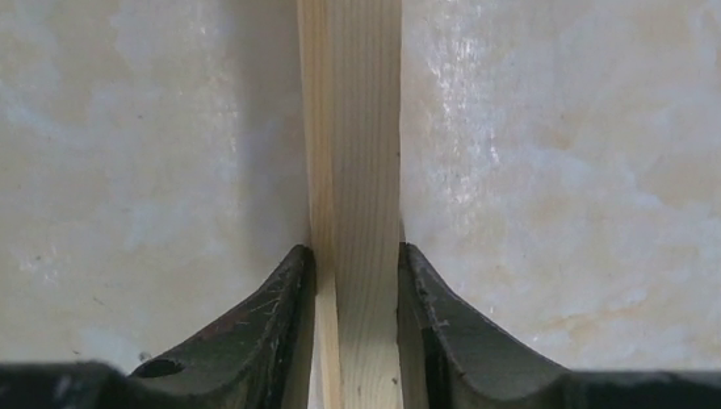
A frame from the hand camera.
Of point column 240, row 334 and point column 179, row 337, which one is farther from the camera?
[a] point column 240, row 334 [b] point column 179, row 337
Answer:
b
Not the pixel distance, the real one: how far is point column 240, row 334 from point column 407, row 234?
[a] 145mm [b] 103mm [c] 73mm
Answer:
c
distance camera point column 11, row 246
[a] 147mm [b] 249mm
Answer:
a
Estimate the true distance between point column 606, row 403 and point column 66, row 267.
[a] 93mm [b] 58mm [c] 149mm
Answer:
c
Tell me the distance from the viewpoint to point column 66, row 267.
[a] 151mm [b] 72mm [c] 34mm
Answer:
a
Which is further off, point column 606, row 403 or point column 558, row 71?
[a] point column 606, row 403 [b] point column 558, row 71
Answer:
b
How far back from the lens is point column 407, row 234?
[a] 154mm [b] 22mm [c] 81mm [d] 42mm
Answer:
a
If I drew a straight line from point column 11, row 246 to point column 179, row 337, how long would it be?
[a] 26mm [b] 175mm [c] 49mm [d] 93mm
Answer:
c
